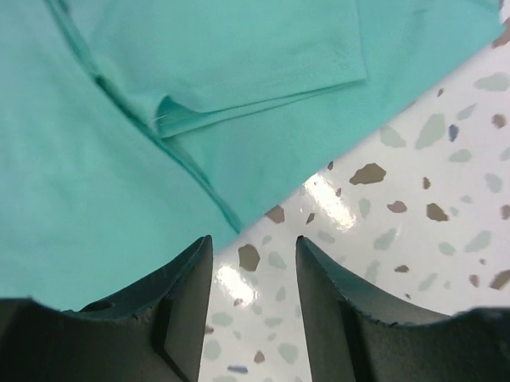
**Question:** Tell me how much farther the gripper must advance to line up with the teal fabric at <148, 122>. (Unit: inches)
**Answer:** 4

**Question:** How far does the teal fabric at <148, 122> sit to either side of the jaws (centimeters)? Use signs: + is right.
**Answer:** -7

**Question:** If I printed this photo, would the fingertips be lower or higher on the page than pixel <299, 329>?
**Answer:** higher

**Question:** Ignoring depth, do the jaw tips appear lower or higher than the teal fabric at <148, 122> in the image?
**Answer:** lower

